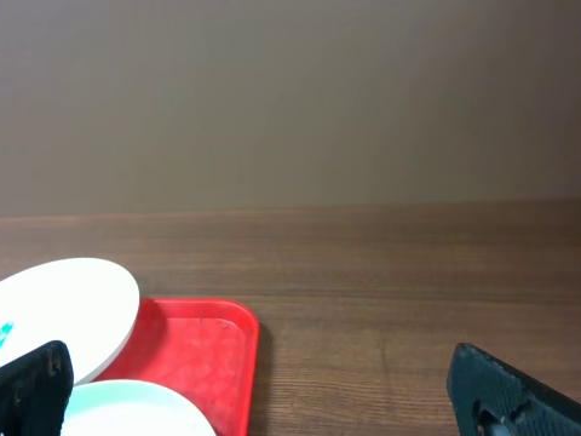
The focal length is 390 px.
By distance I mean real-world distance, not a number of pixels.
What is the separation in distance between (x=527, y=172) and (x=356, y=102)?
27.7 centimetres

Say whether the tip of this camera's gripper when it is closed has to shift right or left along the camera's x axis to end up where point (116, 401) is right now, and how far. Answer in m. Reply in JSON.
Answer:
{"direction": "left", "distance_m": 0.122}

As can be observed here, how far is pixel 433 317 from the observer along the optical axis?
384mm

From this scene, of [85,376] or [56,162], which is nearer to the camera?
[85,376]

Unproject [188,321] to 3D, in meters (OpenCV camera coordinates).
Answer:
(-0.102, 0.103, 0.385)

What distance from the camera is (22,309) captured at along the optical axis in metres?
0.379

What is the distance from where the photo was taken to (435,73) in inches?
21.26

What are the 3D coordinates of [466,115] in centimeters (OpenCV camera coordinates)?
(24.4, -14.3, 56.5)

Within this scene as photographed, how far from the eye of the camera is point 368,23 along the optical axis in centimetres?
51.2

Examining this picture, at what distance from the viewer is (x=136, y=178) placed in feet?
1.991

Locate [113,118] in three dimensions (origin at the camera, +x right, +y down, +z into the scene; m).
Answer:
(-0.264, -0.149, 0.564)

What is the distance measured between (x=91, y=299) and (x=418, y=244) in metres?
0.391

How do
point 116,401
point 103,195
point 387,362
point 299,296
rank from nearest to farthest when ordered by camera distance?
point 116,401 < point 387,362 < point 299,296 < point 103,195

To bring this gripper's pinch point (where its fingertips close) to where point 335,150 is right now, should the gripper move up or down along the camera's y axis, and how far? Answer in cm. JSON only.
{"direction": "up", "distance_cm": 13.4}

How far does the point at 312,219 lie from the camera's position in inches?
23.06

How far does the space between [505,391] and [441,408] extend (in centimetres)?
25.2

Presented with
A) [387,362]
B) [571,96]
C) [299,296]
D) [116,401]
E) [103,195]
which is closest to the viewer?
[116,401]

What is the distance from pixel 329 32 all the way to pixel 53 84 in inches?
15.69

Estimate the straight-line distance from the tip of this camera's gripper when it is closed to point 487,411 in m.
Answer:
0.049

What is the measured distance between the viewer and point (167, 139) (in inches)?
22.77

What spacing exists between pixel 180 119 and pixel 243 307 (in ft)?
1.040

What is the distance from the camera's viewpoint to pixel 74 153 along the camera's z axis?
588 mm

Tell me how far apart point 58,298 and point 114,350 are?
5.15 inches

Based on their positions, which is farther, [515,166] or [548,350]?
[515,166]

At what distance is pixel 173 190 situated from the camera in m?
0.615

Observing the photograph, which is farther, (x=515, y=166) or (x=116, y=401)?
(x=515, y=166)

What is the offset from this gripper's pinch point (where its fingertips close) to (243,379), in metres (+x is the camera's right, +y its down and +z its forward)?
(-0.030, 0.094, 0.216)
